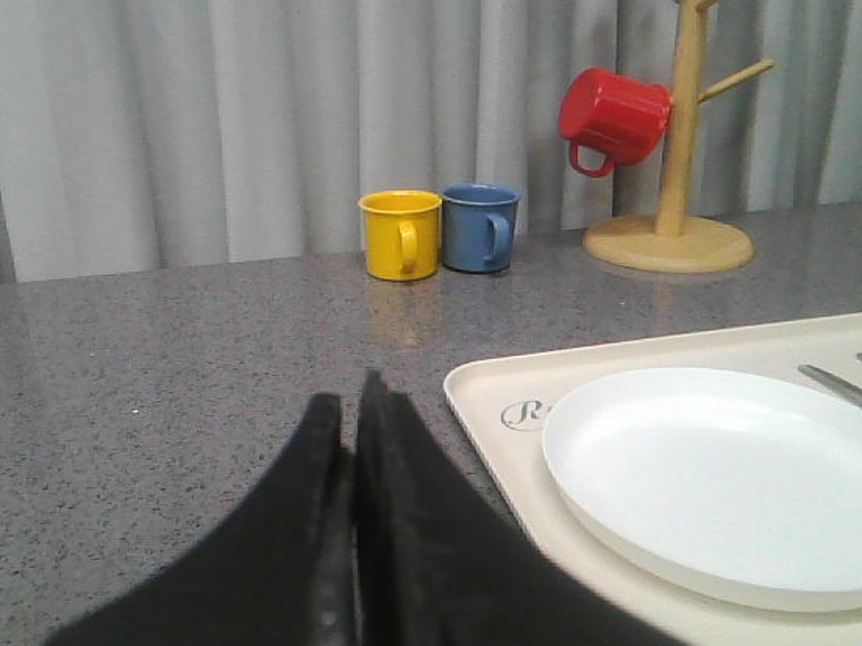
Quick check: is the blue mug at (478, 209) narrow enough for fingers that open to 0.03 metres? no
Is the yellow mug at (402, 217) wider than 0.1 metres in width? no
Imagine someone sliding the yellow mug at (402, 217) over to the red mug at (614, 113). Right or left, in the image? right
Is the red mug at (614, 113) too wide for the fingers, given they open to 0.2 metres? no
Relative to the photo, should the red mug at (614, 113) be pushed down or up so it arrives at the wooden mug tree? down
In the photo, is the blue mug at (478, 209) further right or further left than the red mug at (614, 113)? left
